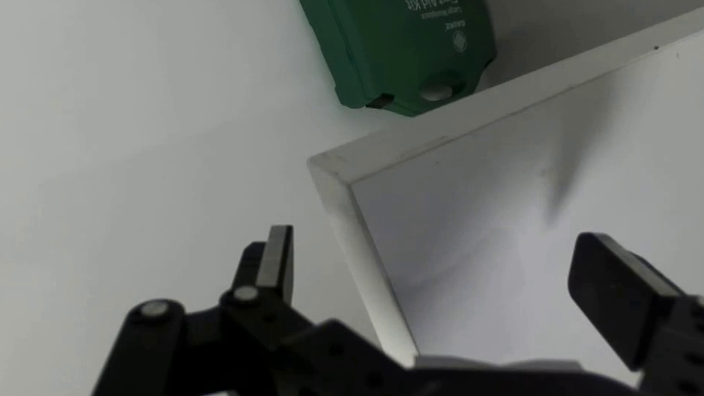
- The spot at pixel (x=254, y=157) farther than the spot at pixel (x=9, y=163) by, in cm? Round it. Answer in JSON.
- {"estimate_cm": 17}
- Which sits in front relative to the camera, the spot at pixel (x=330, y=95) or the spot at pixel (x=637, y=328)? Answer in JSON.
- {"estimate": "spot at pixel (x=637, y=328)"}
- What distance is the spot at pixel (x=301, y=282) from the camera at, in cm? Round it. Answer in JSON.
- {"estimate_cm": 78}
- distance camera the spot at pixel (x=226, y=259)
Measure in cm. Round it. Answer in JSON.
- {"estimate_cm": 73}
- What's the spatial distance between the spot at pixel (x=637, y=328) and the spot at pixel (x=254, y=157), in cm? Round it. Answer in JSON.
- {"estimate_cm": 69}
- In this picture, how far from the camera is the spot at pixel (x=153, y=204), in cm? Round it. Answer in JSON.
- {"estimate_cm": 68}
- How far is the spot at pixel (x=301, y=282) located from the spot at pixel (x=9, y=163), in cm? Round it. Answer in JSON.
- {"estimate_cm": 43}
